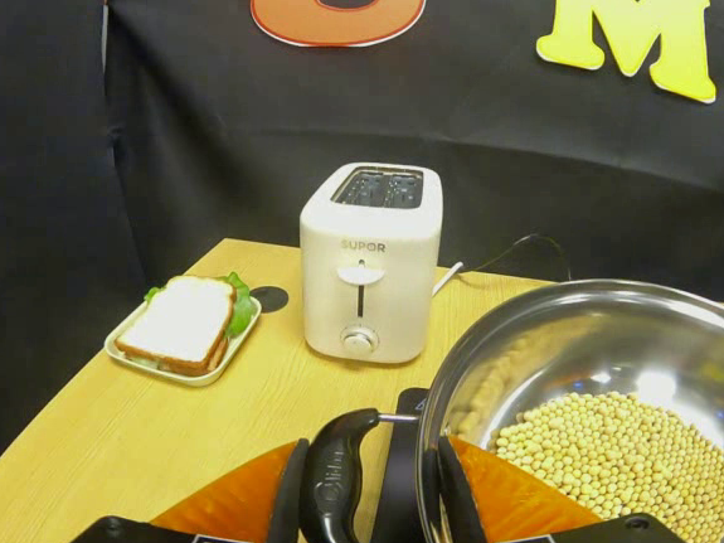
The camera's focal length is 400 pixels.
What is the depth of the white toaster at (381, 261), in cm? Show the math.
Real size: about 12.7 cm
Edges: (301, 253), (436, 268)
Size in the image = sqrt((436 - 301)^2 + (268 - 253)^2) = 136 px
Distance = focal length * real size / size in the image = 400 * 12.7 / 136 = 37.4 cm
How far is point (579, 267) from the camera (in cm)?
68.8
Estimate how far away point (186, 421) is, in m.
0.345
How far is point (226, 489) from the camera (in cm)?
9.5
